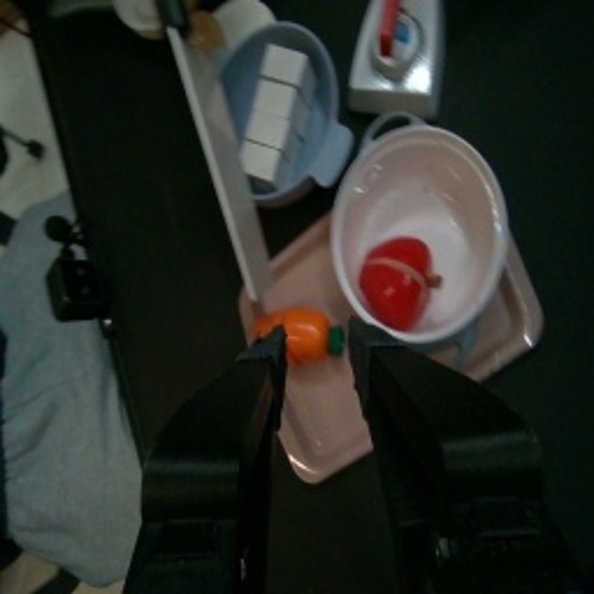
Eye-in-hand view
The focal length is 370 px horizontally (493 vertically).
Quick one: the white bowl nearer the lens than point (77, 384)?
Yes
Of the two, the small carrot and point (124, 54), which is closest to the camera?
small carrot
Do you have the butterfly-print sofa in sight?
No
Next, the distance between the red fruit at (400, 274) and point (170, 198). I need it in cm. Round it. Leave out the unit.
25
